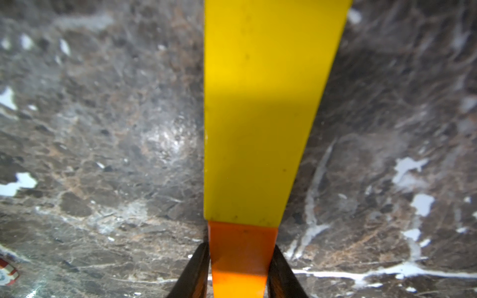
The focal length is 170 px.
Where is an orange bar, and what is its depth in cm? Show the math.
Pixel: (242, 245)
Opposite edges: (211, 259), (269, 265)
Size in pixels = √((269 − 211)² + (265 − 259)²) = 58 px
Physical size ≈ 2.7 cm
Depth = focal length × physical size ÷ size in pixels = 170 × 2.7 ÷ 58 = 7.9 cm
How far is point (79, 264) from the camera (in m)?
0.114
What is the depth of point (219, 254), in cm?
7.6
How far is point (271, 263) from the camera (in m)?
0.078
